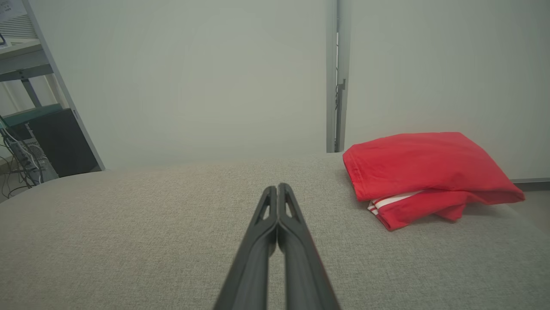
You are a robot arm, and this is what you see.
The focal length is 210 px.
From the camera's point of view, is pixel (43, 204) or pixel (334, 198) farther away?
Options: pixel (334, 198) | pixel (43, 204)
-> pixel (43, 204)
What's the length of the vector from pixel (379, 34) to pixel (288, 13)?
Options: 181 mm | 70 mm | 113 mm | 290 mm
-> 290 mm
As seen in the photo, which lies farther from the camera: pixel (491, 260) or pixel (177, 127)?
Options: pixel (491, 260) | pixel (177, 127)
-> pixel (177, 127)
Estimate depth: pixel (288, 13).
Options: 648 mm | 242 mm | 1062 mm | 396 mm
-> 648 mm
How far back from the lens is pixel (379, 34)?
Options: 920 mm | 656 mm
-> 656 mm
